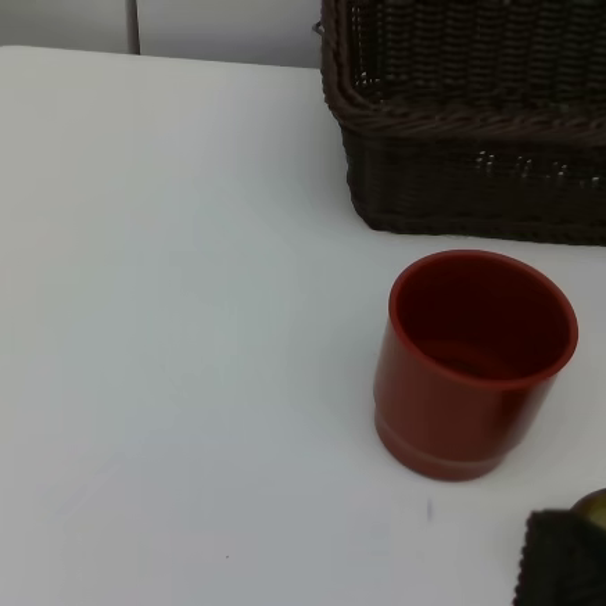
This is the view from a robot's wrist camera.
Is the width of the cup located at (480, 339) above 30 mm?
Yes.
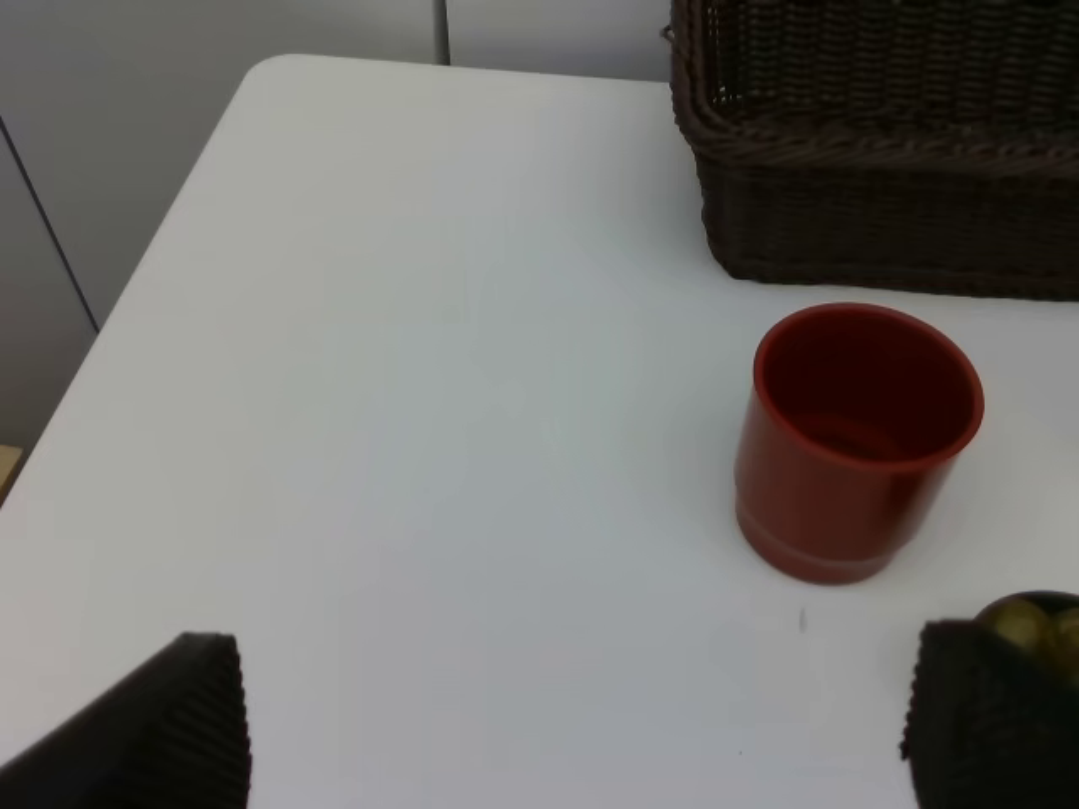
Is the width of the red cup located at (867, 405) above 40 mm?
Yes.
